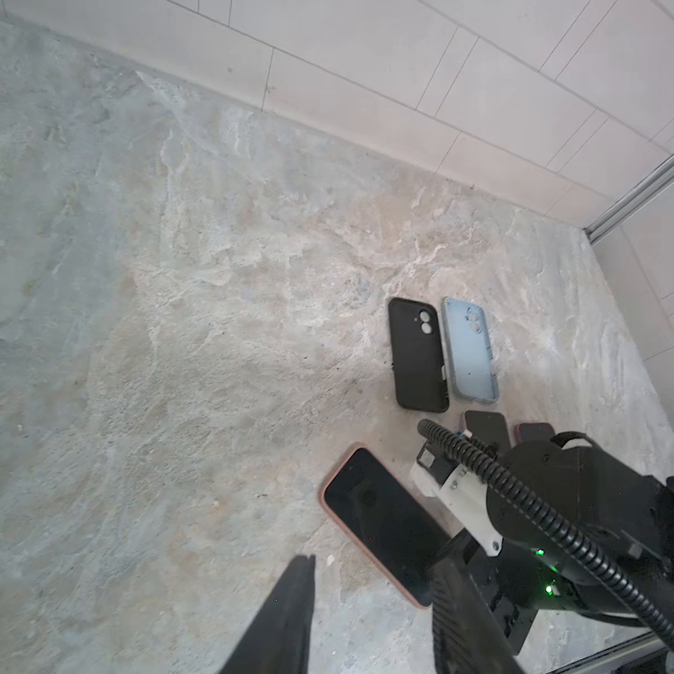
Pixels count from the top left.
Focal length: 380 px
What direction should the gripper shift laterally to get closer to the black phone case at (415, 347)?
right
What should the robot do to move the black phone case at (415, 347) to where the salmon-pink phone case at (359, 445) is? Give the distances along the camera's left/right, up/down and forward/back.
7 centimeters to the left, then 10 centimeters down, then 9 centimeters back
